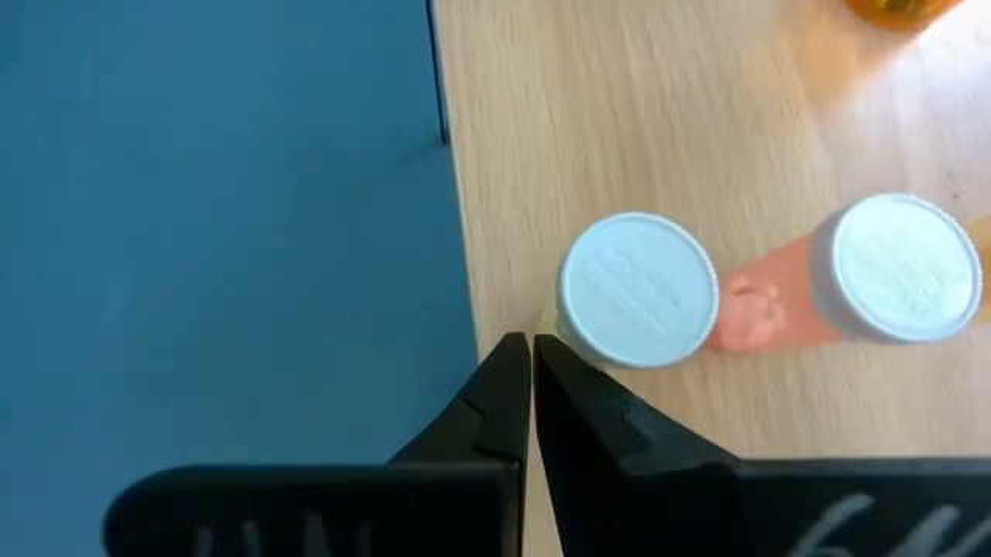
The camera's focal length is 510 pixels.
the white cap - width (mm): 27
the white cap camera depth (mm): 85
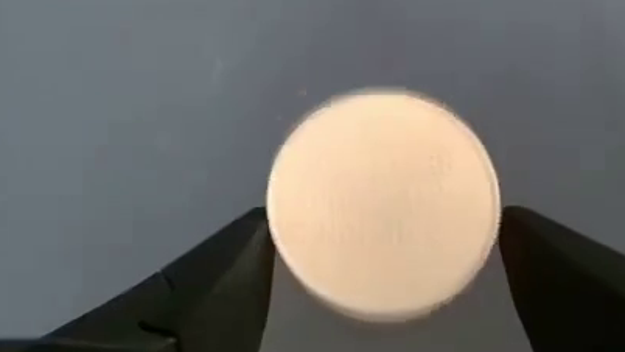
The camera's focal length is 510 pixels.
the white cap camera depth (mm): 97
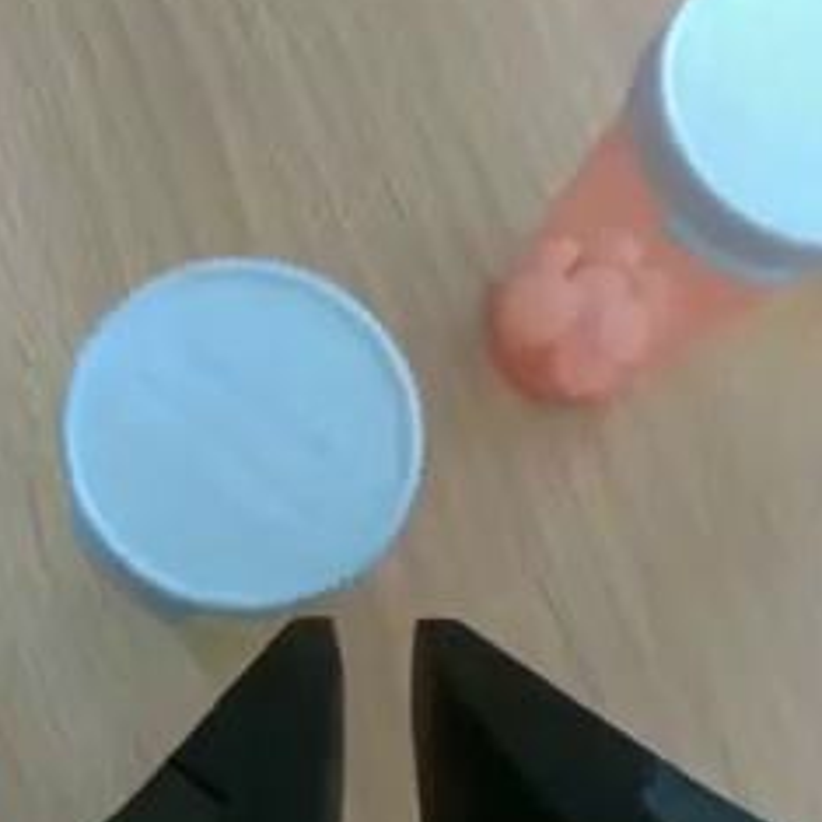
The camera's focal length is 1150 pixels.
the white-capped bottle at pixel (243, 435) camera depth (mm): 82
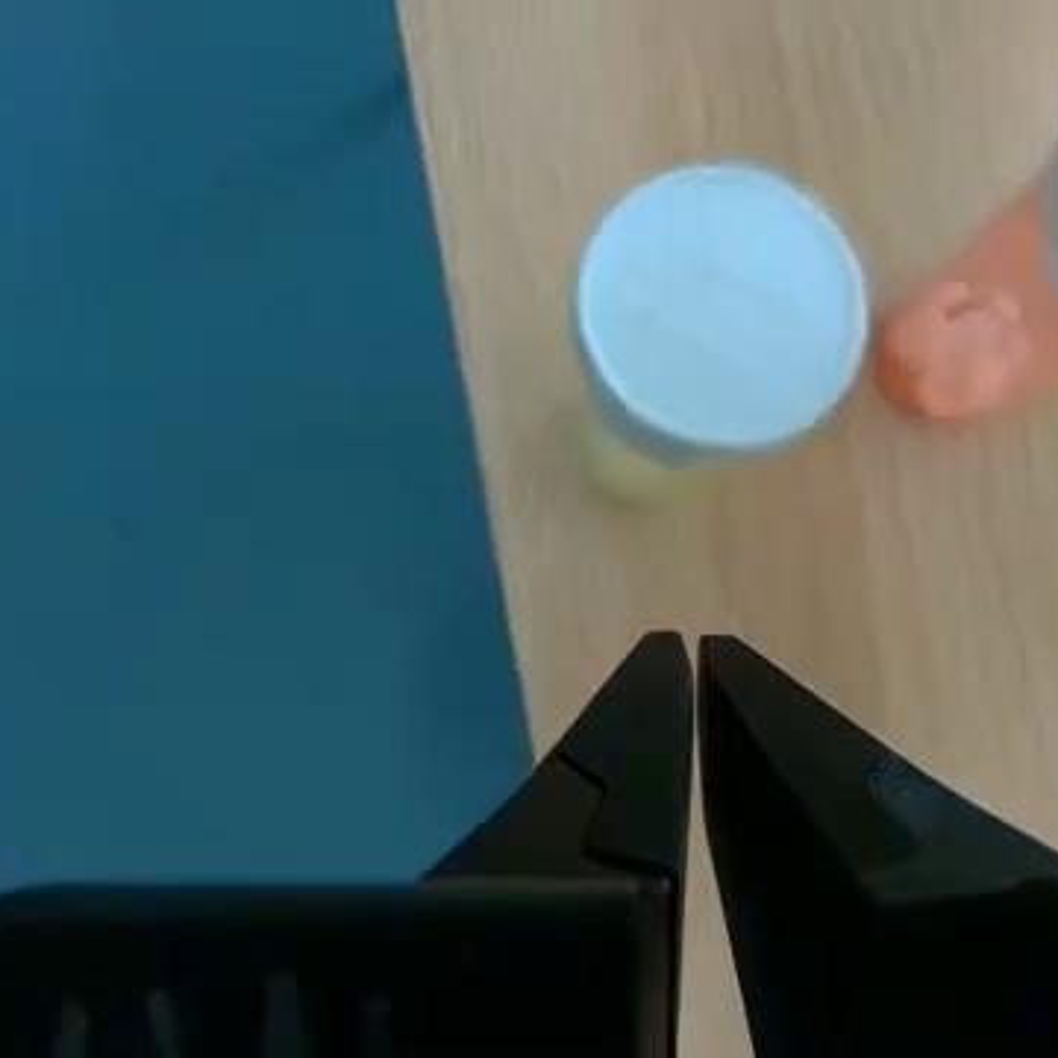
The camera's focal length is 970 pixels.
the pale medicine bottle camera depth (mm): 87
